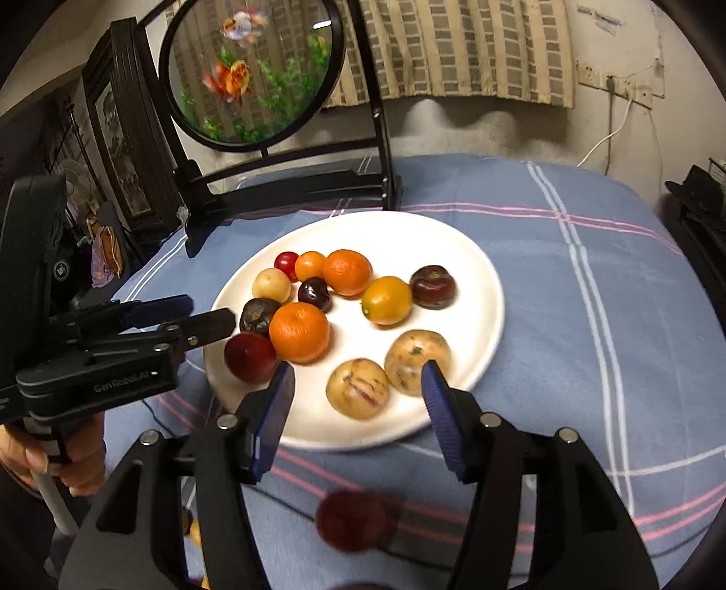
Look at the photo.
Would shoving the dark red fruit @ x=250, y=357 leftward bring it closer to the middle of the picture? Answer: No
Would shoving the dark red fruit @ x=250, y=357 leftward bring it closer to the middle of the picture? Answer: No
